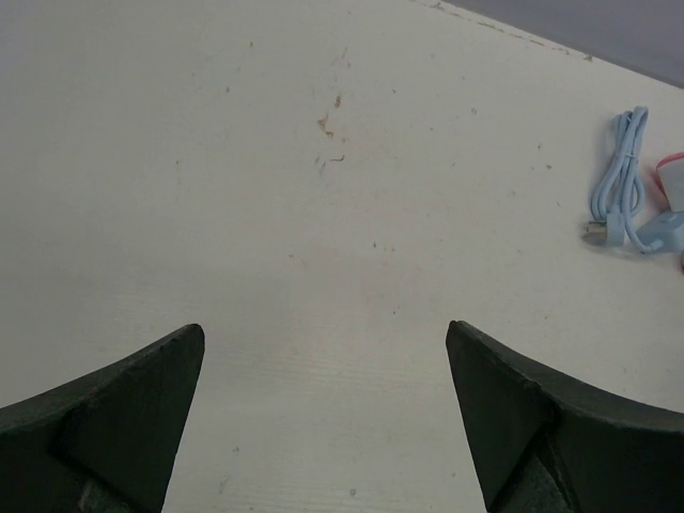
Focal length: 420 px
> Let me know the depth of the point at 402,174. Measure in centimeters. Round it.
about 41 cm
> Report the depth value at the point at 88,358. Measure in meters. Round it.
about 0.29 m
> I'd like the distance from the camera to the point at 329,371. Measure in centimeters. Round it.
about 33 cm
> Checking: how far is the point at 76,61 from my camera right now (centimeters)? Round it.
about 35 cm
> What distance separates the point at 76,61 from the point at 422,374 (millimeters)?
about 399 mm
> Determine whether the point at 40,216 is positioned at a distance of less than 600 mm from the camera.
yep
